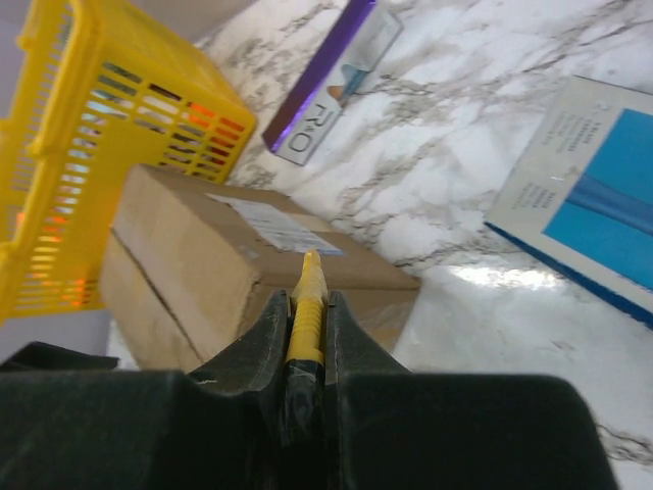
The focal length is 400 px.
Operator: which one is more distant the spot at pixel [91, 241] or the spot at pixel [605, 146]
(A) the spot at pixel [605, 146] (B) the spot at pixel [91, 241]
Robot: B
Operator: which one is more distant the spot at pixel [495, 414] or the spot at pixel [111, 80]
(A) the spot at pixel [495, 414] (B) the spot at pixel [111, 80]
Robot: B
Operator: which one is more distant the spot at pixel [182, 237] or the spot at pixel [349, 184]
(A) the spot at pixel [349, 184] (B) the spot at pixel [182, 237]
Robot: A
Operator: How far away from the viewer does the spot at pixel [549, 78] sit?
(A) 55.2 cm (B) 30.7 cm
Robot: B
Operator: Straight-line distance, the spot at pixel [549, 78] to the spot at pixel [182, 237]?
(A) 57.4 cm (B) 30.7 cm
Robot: B
